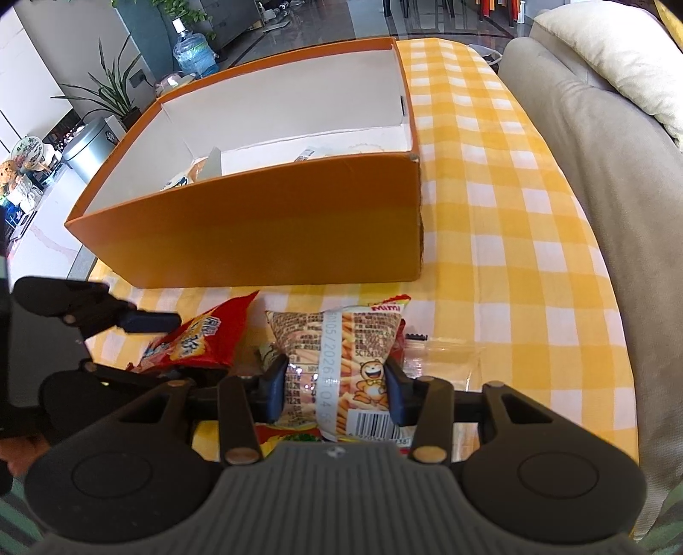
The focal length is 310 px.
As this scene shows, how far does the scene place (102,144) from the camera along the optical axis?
947mm

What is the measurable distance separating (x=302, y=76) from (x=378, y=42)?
0.287 ft

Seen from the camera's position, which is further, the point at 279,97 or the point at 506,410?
the point at 279,97

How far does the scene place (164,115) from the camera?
31.5 cm

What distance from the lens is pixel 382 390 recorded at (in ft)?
0.376

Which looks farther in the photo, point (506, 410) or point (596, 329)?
point (596, 329)

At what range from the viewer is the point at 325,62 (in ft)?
0.868

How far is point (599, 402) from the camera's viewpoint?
0.150 meters

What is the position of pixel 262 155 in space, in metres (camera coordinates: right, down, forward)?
(-0.088, -0.158, 0.352)

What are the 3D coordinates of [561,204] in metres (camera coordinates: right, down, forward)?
(0.207, -0.077, 0.234)

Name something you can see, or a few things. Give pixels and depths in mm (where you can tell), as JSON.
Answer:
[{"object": "flat clear wrapper", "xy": [444, 359]}, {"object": "yellow checked cloth", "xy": [491, 214], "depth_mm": 243}, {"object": "puffy stick-snack bag", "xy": [342, 363], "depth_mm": 120}, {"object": "grey sofa", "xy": [598, 141]}, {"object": "orange box", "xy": [265, 231], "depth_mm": 193}]

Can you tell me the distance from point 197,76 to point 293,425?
2445 mm

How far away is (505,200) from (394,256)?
0.433ft

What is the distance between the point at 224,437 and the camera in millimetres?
62

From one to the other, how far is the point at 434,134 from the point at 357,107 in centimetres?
9.0

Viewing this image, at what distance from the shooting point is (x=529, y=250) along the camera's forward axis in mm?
219

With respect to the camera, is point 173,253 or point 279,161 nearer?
point 173,253

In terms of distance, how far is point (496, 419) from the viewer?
0.067 metres
